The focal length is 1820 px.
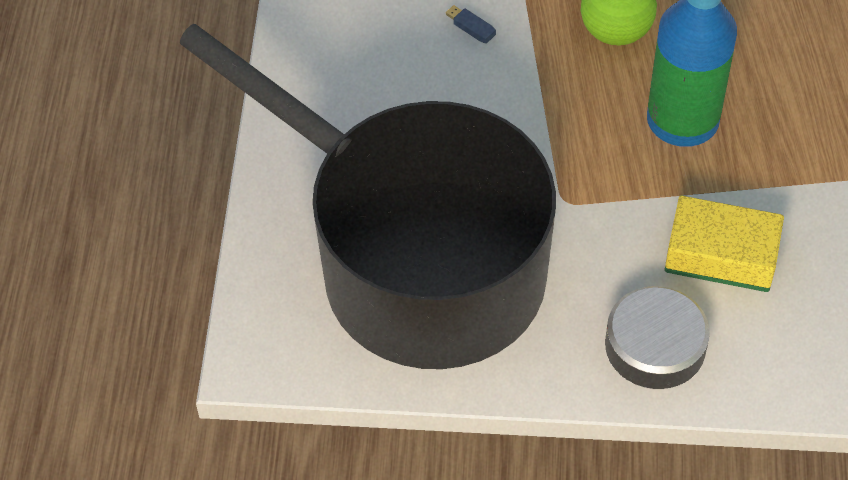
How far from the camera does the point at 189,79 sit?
2.532 m

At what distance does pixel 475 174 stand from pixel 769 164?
0.884 ft

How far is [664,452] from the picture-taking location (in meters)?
2.197

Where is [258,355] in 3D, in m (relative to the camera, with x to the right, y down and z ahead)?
(-0.140, 0.098, 1.541)

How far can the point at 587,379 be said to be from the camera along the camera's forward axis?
4.998 feet

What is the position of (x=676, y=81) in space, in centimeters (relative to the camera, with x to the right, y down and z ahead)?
(22.1, -13.8, 158.6)

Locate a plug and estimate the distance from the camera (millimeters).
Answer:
(471, 24), 1730 millimeters

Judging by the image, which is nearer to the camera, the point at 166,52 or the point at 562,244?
the point at 562,244

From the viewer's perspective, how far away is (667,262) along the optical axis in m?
1.568

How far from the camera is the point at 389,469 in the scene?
2190 mm

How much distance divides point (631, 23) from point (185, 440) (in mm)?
848

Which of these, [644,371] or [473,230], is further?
[473,230]

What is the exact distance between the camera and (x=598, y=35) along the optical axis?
66.86 inches

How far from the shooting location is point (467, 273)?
5.182 ft

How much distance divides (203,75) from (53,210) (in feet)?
0.961

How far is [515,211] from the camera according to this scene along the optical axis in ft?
5.294

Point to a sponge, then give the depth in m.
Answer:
[724,243], 1.553 m

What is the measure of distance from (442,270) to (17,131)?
3.557 feet
